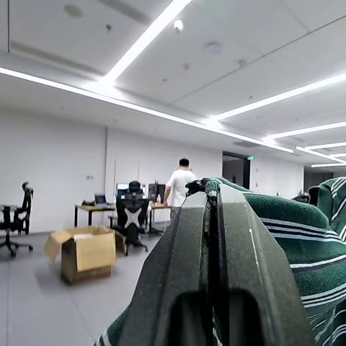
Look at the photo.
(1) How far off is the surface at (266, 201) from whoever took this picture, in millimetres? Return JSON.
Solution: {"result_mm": 109}
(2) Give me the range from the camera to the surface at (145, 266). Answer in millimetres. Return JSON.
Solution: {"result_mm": 64}
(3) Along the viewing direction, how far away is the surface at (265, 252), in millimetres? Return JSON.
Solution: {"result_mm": 57}
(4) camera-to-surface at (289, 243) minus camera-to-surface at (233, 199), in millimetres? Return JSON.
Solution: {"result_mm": 37}
